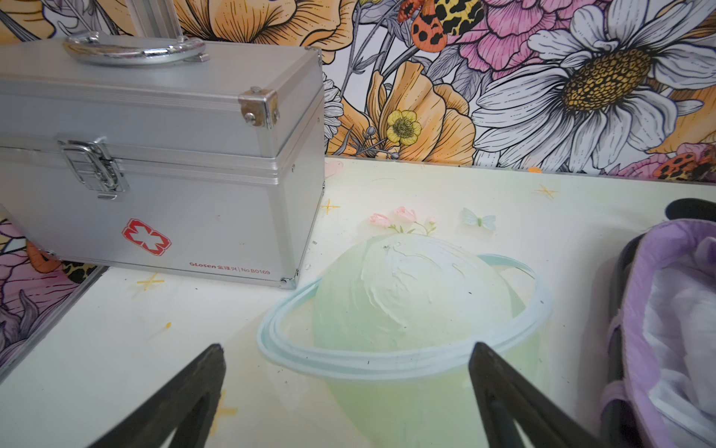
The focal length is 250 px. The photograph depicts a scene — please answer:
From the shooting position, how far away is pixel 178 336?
20.0cm

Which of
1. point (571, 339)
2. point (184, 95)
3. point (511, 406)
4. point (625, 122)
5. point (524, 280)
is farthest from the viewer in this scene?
point (625, 122)

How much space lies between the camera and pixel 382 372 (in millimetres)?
188

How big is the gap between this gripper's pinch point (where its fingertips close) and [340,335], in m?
0.118

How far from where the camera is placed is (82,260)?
21.7 cm

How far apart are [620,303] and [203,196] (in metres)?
0.334

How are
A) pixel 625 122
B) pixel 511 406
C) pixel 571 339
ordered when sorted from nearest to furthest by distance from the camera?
pixel 511 406
pixel 571 339
pixel 625 122

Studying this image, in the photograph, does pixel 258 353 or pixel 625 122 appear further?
pixel 625 122

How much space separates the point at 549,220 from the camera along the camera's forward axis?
0.332 metres

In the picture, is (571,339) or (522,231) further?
(522,231)

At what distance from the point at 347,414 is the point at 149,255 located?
0.191 meters

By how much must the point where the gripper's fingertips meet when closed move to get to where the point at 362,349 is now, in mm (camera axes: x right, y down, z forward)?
(9, 48, 103)

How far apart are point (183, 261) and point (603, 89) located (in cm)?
57.8

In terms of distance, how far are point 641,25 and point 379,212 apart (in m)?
0.408

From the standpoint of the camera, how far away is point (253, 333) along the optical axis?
0.666 feet

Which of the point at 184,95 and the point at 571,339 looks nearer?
the point at 184,95

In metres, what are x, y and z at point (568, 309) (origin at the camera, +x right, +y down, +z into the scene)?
(0.207, 0.082, 0.237)

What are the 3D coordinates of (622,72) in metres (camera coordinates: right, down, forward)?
(0.389, -0.192, 0.357)

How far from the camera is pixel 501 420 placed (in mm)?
84

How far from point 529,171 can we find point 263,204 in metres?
0.474

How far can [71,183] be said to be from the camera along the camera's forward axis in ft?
0.543

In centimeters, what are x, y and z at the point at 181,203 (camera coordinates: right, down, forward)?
(-11.4, -0.9, 17.0)

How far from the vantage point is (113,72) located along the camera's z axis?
0.151m

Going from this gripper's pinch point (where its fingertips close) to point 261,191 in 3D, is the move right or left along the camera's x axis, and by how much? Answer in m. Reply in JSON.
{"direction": "left", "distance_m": 0.057}

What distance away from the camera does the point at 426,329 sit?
21.4cm

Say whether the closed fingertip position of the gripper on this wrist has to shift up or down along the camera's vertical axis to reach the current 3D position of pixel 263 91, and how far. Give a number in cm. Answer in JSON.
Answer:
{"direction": "up", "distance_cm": 11.6}

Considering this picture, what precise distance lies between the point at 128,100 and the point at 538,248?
1.270ft
